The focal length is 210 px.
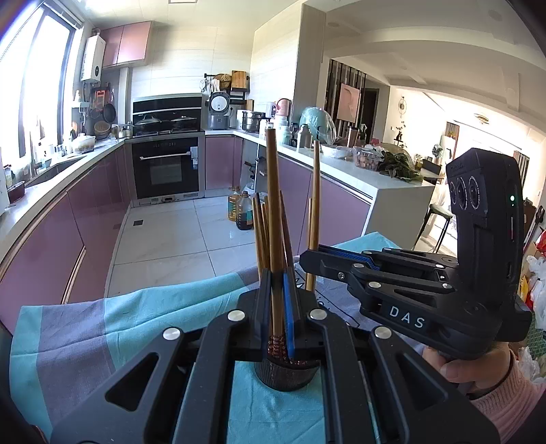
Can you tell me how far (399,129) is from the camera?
12.664 ft

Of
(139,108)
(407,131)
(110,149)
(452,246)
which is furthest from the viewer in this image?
(407,131)

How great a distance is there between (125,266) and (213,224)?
2.854ft

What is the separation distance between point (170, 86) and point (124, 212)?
1.551m

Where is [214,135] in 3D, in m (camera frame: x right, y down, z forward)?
(-0.633, -0.888, 2.020)

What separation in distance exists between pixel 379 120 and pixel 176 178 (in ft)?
13.373

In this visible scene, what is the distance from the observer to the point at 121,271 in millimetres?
1148

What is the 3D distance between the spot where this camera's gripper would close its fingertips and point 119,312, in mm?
287

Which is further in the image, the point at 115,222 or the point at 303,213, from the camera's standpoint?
the point at 115,222

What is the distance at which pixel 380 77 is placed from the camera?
3053 millimetres

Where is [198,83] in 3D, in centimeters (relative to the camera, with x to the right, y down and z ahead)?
(-92.4, -166.4, 203.8)

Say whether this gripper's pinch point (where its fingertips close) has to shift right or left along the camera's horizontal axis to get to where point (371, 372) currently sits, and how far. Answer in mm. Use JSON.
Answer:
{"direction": "right", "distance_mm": 34}

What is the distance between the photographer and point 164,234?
1605 millimetres

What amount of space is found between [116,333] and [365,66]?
4.368 metres

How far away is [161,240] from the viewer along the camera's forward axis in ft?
5.036

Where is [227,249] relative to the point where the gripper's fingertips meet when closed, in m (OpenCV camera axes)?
(-0.353, 0.184, 1.417)

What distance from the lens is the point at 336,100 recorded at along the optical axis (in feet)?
10.071

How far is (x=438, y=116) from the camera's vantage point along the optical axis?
3.584m

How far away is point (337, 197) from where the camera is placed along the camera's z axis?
2.947 ft

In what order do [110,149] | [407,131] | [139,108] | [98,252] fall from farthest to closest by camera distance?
[407,131], [139,108], [110,149], [98,252]

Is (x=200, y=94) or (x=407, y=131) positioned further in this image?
(x=407, y=131)

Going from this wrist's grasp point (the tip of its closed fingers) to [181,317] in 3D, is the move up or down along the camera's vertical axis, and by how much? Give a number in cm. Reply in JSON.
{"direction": "down", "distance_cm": 10.6}

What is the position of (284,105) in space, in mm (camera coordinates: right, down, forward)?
(83, -957, 1559)

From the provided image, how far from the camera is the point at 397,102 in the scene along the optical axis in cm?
354.0

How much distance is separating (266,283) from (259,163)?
170.0 centimetres

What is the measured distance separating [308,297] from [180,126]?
236.3 centimetres
